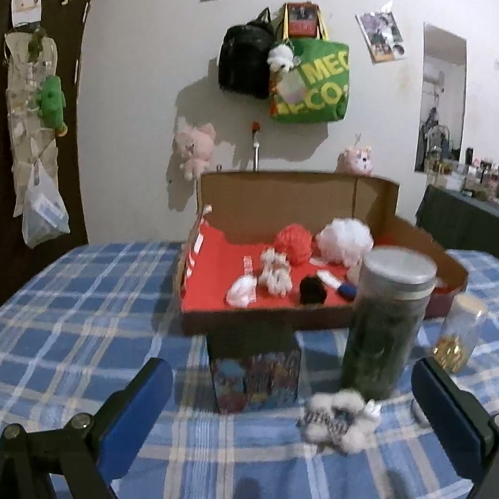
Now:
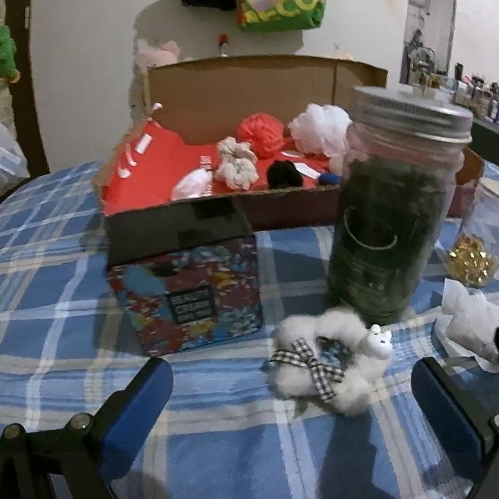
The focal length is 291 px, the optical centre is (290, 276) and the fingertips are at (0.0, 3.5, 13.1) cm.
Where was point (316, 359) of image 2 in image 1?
[331, 420]
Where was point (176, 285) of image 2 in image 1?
[250, 372]
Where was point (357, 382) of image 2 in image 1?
[356, 434]
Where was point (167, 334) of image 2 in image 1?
[237, 400]
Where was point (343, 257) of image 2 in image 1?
[351, 359]
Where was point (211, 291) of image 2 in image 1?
[270, 377]
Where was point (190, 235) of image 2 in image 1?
[262, 345]
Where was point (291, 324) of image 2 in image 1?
[316, 398]
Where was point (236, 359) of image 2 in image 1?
[281, 418]
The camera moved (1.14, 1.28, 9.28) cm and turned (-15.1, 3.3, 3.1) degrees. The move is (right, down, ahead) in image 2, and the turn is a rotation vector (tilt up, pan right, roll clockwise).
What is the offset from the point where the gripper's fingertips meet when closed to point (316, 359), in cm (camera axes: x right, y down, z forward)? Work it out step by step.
Match in image 1: (331, 420)
Lens distortion: too large to triangulate
Depth by eye ≈ 13.4 cm
Right of the camera = (x − centre x) × depth / focal length = (316 − 290) × 13.4 / 291 = 1.2 cm
Down from the camera = (y − centre y) × depth / focal length = (359 − 276) × 13.4 / 291 = 3.8 cm
From the fingertips = (right, down, depth) − fingertips = (1.2, 3.8, 13.4) − (0.0, 3.5, 13.1) = (1.2, 0.3, 0.3) cm
Between the fingers? yes
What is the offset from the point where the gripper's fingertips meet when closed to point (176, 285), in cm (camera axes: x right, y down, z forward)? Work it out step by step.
Match in image 1: (250, 372)
Lens distortion: too large to triangulate
Depth by eye ≈ 12.1 cm
Right of the camera ≈ -5.0 cm
Down from the camera ≈ 0.4 cm
From the fingertips = (right, down, depth) − fingertips = (-5.0, 0.4, 12.1) − (0.0, 3.5, 13.1) = (-5.0, -3.1, -1.0) cm
Between the fingers? no
